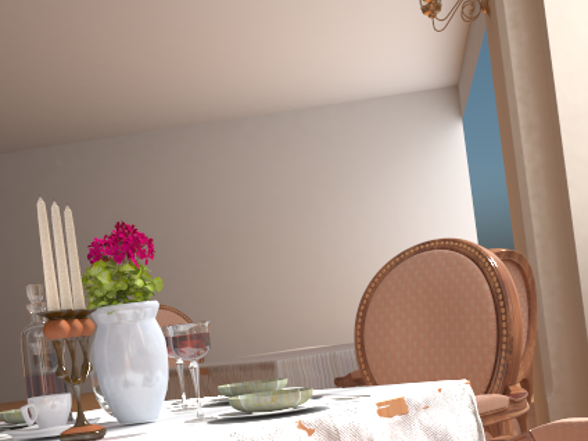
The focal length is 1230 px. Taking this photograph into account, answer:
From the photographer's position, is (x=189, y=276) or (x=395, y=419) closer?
(x=395, y=419)

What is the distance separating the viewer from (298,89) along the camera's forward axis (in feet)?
58.1

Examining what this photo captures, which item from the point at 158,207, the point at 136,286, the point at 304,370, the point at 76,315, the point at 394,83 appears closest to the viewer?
the point at 76,315

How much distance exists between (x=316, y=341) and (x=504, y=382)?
16757 mm

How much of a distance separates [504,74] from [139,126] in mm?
14638

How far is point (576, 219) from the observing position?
4478mm

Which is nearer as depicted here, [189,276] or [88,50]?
[88,50]

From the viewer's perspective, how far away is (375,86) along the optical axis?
1831 centimetres

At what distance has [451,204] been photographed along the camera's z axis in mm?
19051

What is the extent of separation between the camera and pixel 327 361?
393 cm

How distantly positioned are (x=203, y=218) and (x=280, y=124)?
1.91m

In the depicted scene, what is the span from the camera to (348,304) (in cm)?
1911

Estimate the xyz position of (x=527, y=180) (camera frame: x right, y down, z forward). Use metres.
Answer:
(0.87, -0.14, 4.68)

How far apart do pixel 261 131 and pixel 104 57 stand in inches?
220

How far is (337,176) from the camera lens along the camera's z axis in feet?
63.1

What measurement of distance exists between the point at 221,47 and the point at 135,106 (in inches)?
126

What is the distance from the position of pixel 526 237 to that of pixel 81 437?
3.33 m

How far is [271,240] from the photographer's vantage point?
63.3 feet

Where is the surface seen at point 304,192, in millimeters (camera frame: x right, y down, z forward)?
(155, -436, 19291)

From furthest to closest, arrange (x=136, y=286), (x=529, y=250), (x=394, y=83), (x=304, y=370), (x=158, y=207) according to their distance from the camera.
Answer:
(x=158, y=207) → (x=394, y=83) → (x=529, y=250) → (x=304, y=370) → (x=136, y=286)

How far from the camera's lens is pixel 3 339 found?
64.3 ft

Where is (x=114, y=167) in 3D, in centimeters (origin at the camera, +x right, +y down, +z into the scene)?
(-287, -85, 1962)
